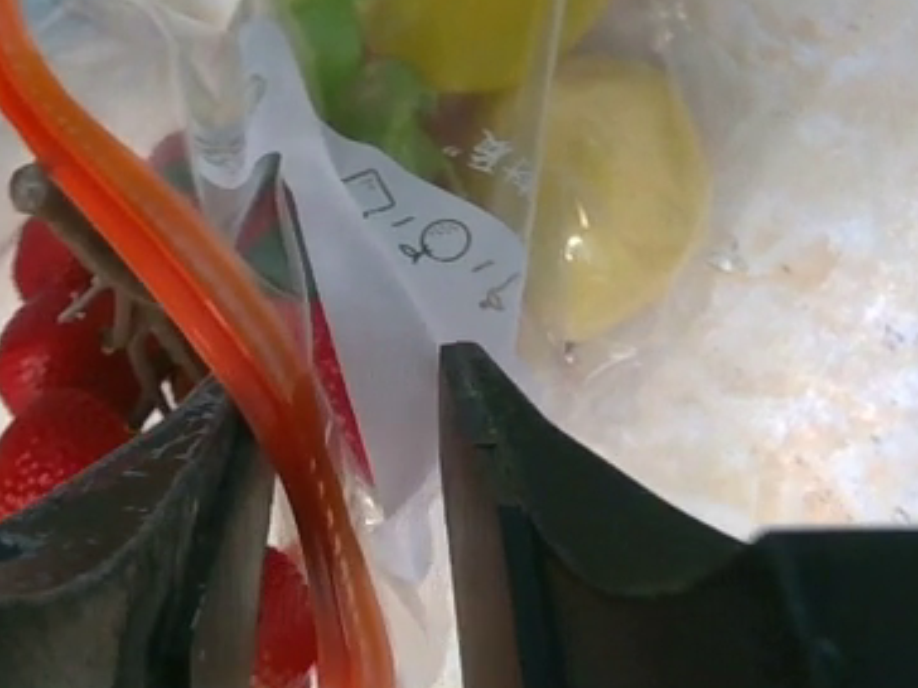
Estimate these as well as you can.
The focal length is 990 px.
Q1. Determine whether the food at x=624, y=182 is within 5 inches of the end-effector fingertips. True or false?
A1. false

